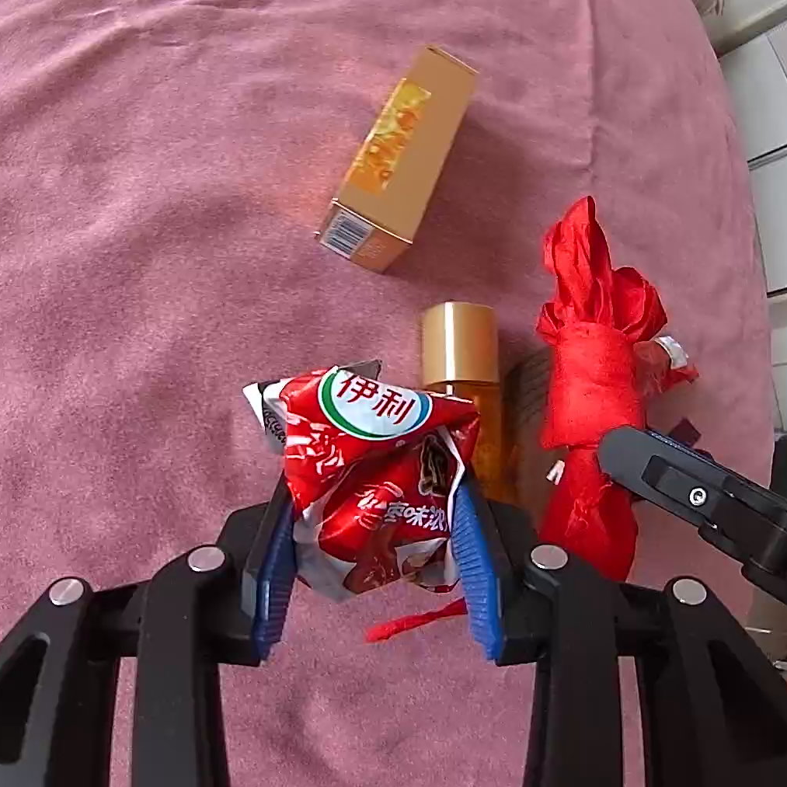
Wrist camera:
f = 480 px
Q1. How far should the jaws open to grab the red foil wrapper near [377, 457]? Answer in cm. Return JSON.
A1. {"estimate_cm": 3.8}

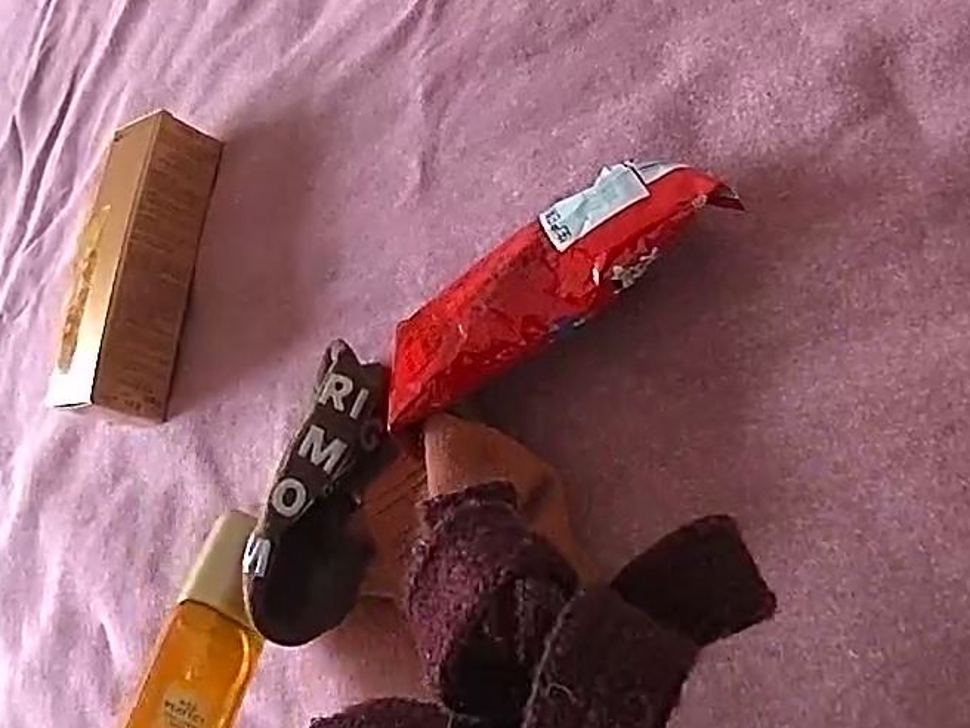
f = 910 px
Q2. How far should the jaws open to grab the red wrapper? Answer in cm. Return JSON.
A2. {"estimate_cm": 2.9}

